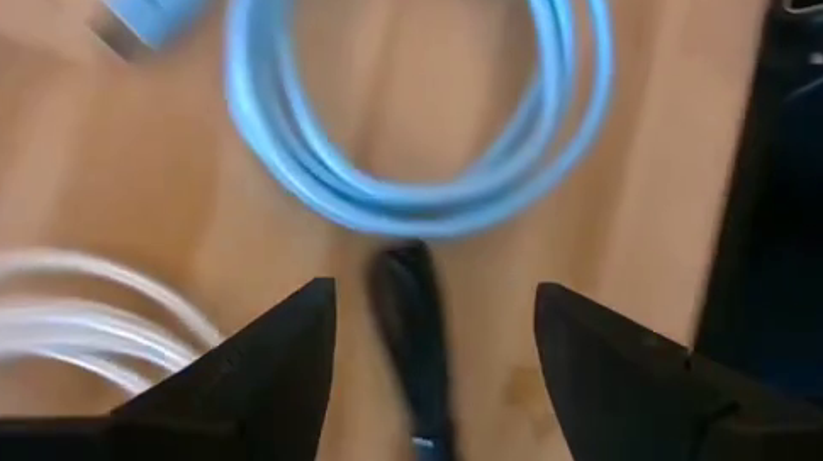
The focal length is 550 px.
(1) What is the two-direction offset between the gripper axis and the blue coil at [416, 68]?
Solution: 0.1 cm to the right / 3.4 cm up
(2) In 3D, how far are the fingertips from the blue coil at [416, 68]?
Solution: 12.1 cm
